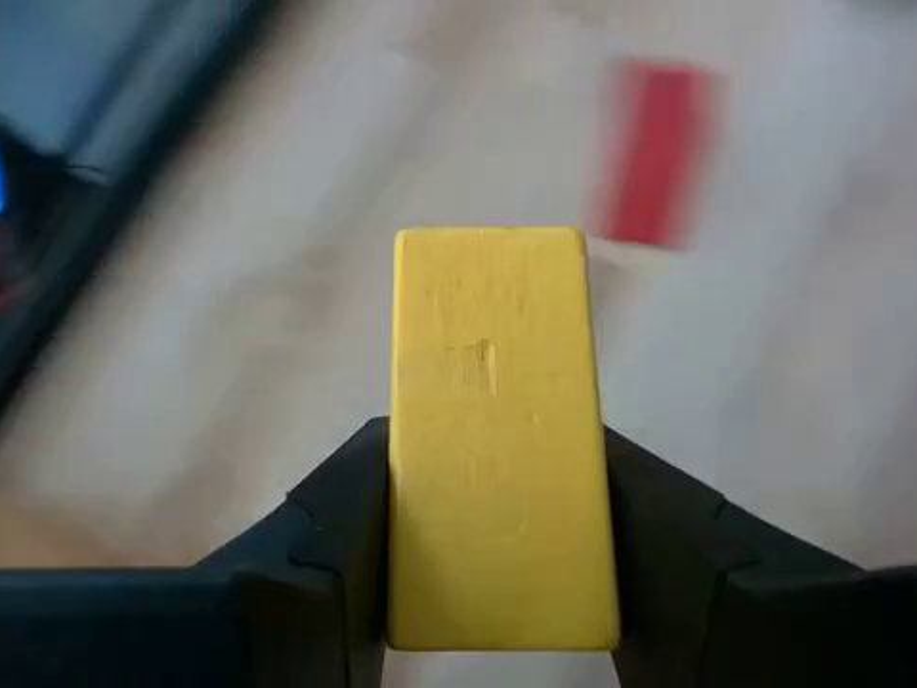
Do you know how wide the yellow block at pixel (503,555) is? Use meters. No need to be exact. 0.03 meters
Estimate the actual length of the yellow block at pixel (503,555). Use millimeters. 61 millimeters
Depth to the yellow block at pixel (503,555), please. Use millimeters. 85 millimeters
